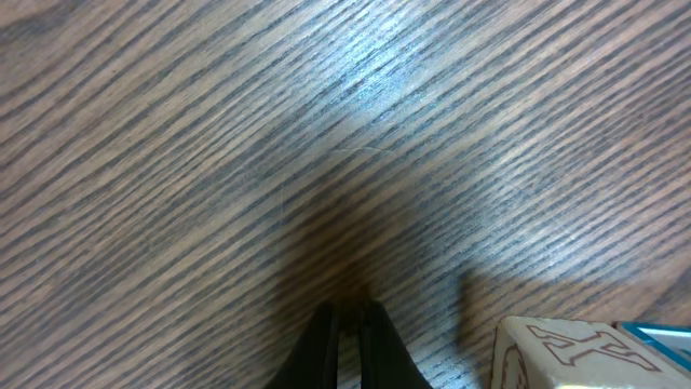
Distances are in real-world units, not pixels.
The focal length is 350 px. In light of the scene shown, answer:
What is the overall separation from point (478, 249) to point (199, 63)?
8.9 cm

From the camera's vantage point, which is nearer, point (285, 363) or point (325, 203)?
point (285, 363)

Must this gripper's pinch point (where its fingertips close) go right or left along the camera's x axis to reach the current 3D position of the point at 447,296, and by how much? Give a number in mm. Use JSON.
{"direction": "right", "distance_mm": 28}

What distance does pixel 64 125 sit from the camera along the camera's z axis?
3.80 inches

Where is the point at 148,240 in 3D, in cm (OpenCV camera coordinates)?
(-5.6, 1.3, 9.9)

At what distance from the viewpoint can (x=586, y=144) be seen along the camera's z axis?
8.8 cm

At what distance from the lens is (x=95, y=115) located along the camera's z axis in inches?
3.77

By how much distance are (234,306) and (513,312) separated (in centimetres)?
7.7

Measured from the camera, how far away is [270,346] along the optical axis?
3.91 inches

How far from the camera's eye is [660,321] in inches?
3.60

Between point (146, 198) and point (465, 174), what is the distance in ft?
0.286

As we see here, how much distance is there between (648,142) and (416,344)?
0.259ft

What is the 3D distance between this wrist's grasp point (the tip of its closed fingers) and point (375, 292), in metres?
0.011

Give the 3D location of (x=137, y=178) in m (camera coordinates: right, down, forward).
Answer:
(-0.058, -0.005, 0.097)

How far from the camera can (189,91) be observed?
0.093 m

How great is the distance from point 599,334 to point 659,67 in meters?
0.067

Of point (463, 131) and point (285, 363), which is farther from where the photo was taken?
point (463, 131)

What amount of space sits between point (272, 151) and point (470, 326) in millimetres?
71

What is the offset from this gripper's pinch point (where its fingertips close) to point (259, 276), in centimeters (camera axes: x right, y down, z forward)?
(-2.3, -1.1, 0.2)

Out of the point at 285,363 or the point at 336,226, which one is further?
the point at 336,226

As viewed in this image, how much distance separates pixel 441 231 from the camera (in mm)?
93

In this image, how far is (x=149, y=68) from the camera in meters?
0.093

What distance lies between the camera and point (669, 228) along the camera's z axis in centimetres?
8.9

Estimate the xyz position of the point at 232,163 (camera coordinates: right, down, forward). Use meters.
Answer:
(-0.031, -0.009, 0.095)
